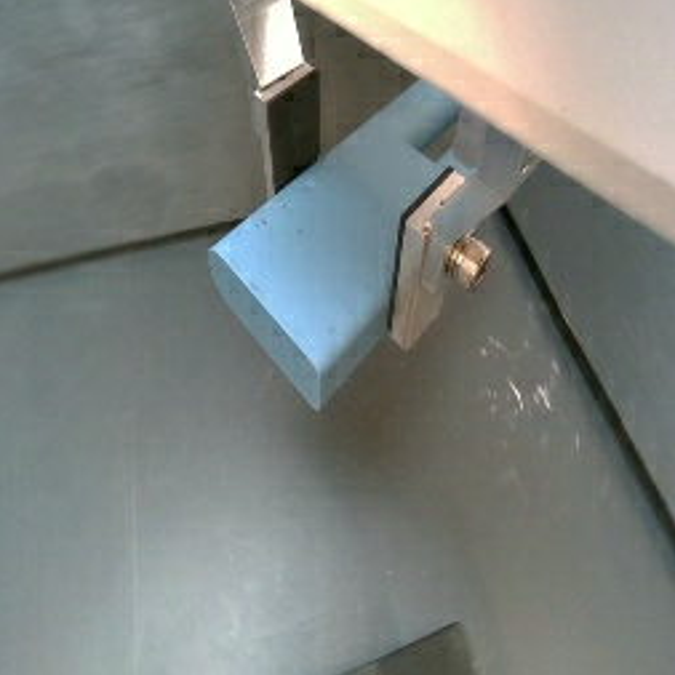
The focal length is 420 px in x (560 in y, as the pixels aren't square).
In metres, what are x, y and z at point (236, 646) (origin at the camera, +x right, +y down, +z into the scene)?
(-0.044, 0.102, 0.180)

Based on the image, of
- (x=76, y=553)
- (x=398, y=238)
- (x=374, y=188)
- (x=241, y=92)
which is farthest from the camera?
(x=241, y=92)

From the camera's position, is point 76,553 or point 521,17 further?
point 76,553

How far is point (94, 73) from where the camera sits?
24.2 cm

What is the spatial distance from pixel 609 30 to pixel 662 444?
20.3 cm

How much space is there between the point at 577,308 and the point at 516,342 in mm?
37

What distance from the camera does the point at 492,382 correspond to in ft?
0.78

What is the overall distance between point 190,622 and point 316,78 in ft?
0.58

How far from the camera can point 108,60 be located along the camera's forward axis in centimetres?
24.2

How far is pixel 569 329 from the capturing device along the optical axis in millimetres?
254

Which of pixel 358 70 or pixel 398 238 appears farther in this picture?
pixel 358 70

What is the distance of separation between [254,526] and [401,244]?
136mm

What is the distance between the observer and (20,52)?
0.23 m

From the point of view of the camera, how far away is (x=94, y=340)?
0.24 metres

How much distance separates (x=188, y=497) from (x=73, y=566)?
5.5cm

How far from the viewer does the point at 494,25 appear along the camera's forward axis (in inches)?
2.62

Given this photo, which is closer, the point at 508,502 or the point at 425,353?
the point at 508,502

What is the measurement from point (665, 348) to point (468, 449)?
10.5 cm

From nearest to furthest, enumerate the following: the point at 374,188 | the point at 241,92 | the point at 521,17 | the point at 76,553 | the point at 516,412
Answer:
the point at 521,17 → the point at 374,188 → the point at 76,553 → the point at 516,412 → the point at 241,92

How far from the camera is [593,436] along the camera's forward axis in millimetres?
225

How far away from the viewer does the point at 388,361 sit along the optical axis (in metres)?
0.24

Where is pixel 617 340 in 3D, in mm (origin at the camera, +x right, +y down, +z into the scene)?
(151, 1, 226)

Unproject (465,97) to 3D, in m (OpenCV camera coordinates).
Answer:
(0.022, -0.031, 0.073)
